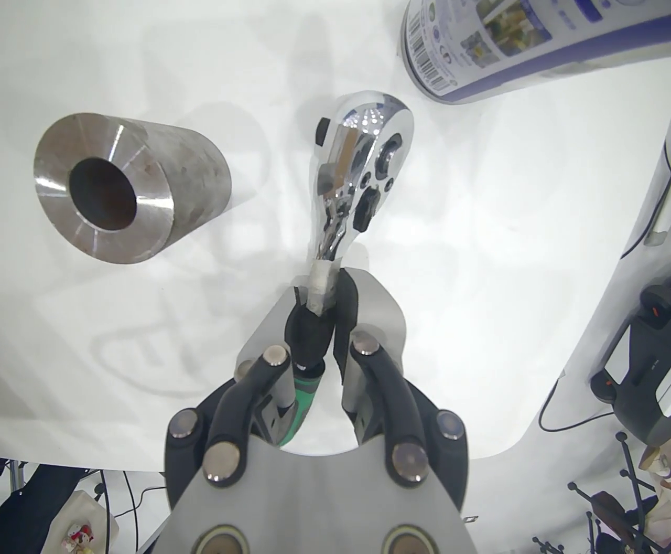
Q: what is distance of the point at (461, 459) to the camera
A rough figure will do.
A: 7 cm
Q: Is the point at (329, 388) less than 8 cm away from where the picture was taken? Yes or no?
A: No
Q: Checking: how far is the point at (270, 297) from my camera right now? A rough figure will do.
A: 16 cm
